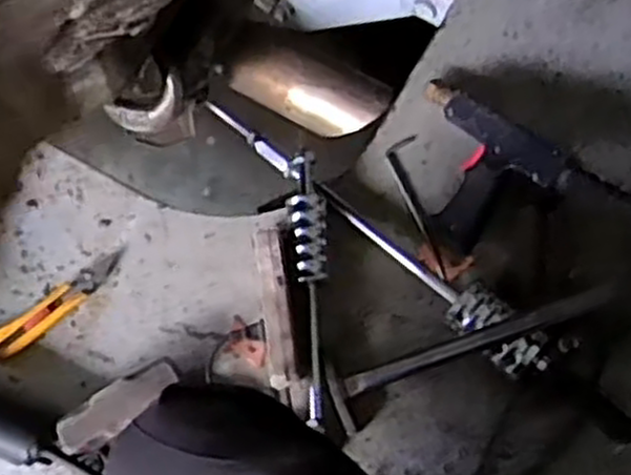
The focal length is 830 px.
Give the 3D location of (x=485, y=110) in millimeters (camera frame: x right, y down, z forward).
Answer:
(192, -142, 935)

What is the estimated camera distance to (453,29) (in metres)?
1.030

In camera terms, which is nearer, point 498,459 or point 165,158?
point 498,459

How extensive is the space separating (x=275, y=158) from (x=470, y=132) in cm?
23.2

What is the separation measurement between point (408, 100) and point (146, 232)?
349 millimetres

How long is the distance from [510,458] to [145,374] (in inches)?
15.74

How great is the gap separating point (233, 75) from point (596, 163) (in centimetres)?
48.2

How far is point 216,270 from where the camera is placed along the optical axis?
95.1 cm

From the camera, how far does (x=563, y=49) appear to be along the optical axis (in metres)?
1.031

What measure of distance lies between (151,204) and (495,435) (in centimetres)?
46.7

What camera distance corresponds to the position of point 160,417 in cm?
68.1

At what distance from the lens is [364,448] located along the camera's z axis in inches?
34.86

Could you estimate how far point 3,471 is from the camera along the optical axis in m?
0.901

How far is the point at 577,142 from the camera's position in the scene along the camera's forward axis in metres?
0.973

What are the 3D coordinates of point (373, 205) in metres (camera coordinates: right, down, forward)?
(0.066, -0.037, 0.956)

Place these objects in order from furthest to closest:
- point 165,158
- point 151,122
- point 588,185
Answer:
point 165,158
point 588,185
point 151,122

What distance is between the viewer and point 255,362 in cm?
91.6

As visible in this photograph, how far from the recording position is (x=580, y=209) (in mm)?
871

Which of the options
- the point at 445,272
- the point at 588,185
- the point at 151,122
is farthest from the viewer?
the point at 445,272

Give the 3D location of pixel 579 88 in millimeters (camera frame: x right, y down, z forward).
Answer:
(316, -178, 995)

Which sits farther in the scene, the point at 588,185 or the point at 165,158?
the point at 165,158

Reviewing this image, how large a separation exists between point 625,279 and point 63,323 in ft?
2.017
